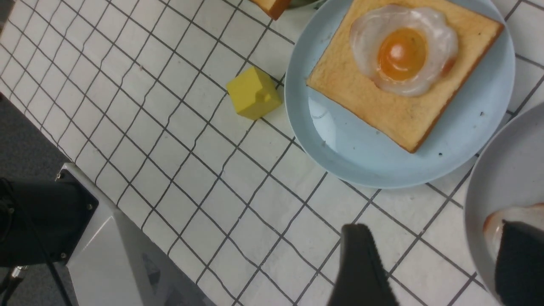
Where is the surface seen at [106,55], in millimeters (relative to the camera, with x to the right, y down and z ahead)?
(-232, -140, 519)

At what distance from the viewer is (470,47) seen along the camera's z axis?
29.1 centimetres

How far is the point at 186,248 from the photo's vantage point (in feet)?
1.381

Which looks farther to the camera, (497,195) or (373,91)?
(373,91)

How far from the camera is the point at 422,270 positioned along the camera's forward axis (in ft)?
1.023

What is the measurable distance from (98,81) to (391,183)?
0.410 meters

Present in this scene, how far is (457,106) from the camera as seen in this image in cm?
31.5

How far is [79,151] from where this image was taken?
20.36 inches

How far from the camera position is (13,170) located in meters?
1.700

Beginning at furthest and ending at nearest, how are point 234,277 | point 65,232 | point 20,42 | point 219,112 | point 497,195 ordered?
1. point 20,42
2. point 65,232
3. point 219,112
4. point 234,277
5. point 497,195

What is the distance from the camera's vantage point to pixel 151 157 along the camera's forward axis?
0.461m

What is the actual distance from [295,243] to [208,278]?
0.349 ft

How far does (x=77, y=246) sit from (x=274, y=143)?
0.302 meters

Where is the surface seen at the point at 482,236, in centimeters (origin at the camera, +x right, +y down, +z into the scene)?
(15.2, 5.8, 29.2)

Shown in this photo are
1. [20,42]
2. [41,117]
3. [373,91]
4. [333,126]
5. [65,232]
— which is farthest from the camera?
[20,42]

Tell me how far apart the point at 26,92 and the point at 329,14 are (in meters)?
0.492

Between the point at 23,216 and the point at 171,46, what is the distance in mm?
251

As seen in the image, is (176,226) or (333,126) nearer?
(333,126)

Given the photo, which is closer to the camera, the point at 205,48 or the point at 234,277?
the point at 234,277

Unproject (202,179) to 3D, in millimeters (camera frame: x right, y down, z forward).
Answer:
(-85, 22, 423)

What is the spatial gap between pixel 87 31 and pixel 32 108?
14.7 cm

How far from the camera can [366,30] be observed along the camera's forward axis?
0.325 metres

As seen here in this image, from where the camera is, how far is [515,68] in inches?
11.21
